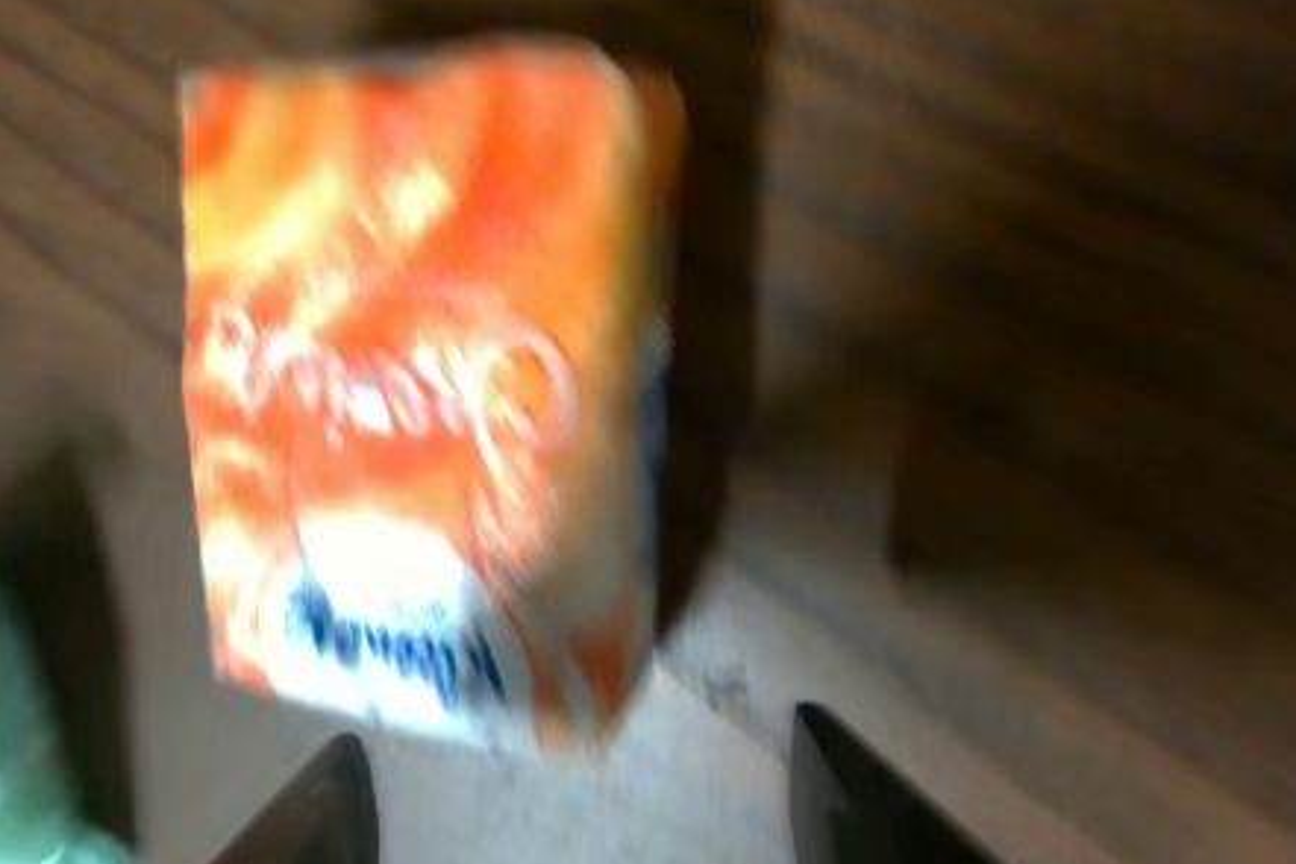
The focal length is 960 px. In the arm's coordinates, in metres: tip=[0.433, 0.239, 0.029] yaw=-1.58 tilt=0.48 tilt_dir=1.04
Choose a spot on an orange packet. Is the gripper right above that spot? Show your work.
Orange packet: pixel (415, 407)
Going straight down, the gripper lands at: (593, 744)
Offset right in the picture ≈ -0.019 m
Offset up in the picture ≈ 0.037 m
Picture right, in the arm's axes = (cos(yaw), sin(yaw)) = (cos(-1.58), sin(-1.58)) = (-0.009, -1.000)
Picture up, in the arm's axes = (-sin(yaw), cos(yaw)) = (1.000, -0.009)
Move = offset right · picture right + offset up · picture up = -0.019 · (-0.009, -1.000) + 0.037 · (1.000, -0.009) = (0.037, 0.019) m
New position = tip + move = (0.433, 0.239) + (0.037, 0.019) = (0.470, 0.258) m
Length of the move = √(0.037² + 0.019²) = 0.042 m
Lined up (within 0.02 m)? 0.042 ≥ 0.02, so no
